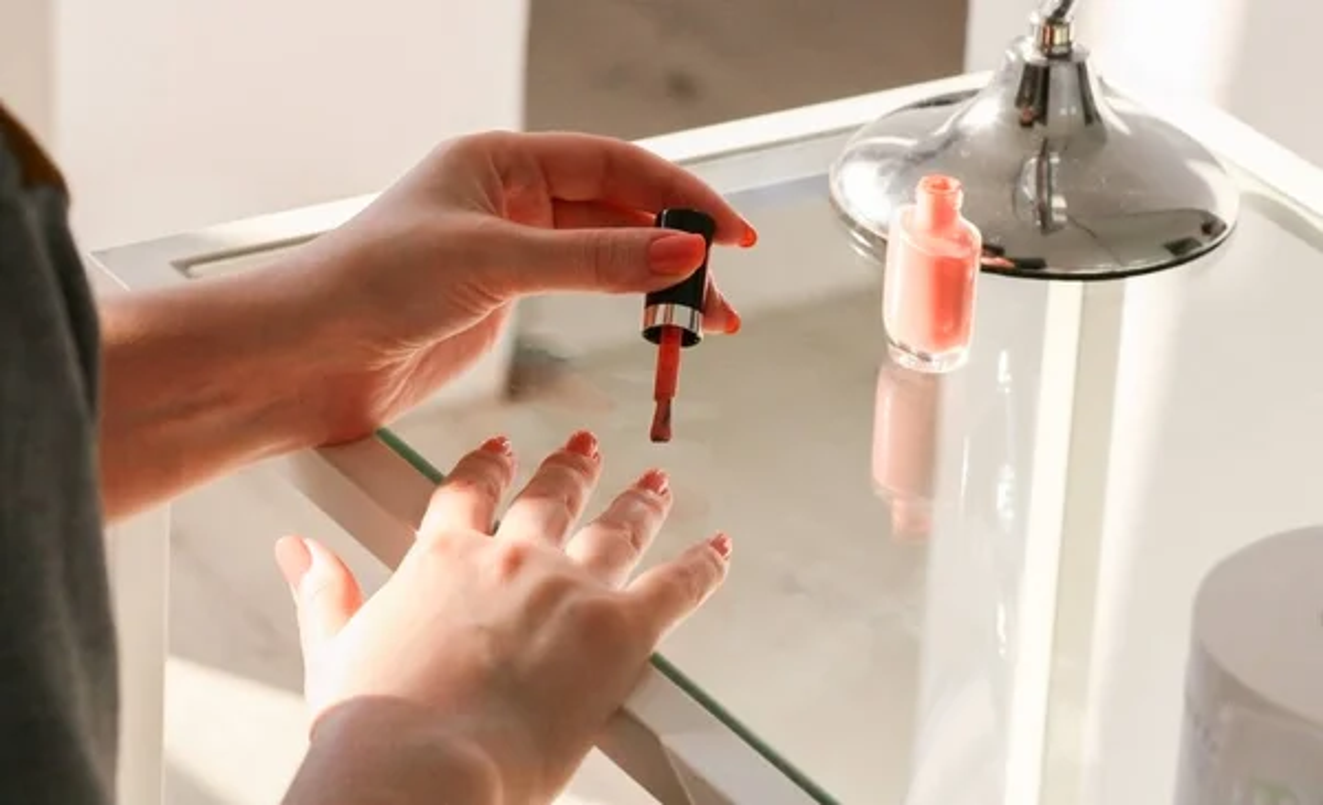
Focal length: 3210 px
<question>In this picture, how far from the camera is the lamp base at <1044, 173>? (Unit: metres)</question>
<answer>Roughly 0.938 m</answer>
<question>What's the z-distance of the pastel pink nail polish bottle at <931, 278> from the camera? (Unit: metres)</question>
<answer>Roughly 0.910 m</answer>
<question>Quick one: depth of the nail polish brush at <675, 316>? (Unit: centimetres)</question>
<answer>Roughly 88.4 cm</answer>
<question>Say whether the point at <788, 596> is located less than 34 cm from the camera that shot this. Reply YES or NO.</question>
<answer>NO</answer>
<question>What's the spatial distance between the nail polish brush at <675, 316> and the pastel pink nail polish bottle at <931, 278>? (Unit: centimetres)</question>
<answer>Roughly 7.8 cm</answer>
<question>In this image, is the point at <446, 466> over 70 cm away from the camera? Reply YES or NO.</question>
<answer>YES</answer>
